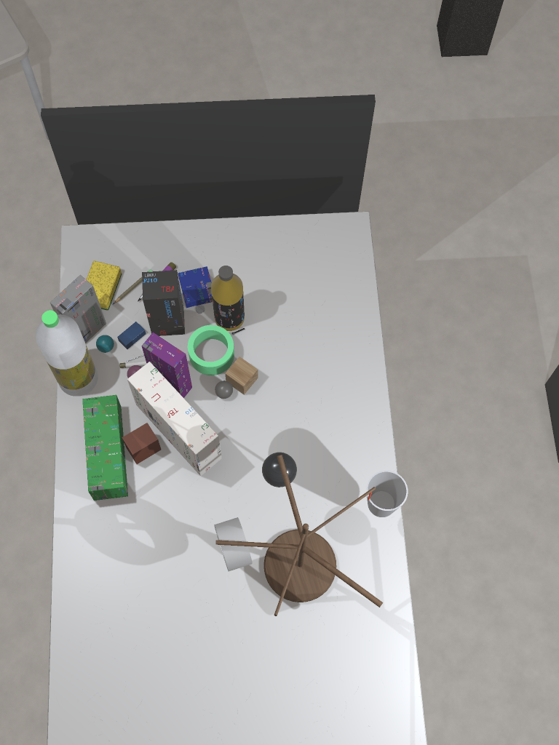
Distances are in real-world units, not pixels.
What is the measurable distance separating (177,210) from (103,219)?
20.1 centimetres

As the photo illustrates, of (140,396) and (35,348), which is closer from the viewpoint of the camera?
(140,396)

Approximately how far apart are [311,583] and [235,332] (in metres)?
0.589

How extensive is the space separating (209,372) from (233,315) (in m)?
0.138

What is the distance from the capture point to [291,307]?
7.489 ft

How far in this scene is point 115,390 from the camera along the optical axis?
2.201m

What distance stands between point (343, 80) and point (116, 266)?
171.1 centimetres

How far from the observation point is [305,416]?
2182 millimetres

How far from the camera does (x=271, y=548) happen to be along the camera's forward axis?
2056mm

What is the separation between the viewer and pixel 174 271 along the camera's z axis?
210.6 centimetres

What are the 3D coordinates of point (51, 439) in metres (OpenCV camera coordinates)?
(-0.712, 0.210, 3.113)

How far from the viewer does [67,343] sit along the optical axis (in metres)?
1.972

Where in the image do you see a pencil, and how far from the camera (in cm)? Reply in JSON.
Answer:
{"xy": [129, 289], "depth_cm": 228.6}

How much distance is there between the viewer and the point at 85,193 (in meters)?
2.534

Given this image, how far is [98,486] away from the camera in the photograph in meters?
2.042

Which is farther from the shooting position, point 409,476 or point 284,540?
point 409,476

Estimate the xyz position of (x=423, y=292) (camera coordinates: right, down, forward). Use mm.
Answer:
(481, -268, 3323)

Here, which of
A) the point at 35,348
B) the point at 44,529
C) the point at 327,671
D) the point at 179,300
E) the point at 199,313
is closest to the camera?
the point at 327,671

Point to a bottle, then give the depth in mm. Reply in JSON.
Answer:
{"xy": [66, 353], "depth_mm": 1989}
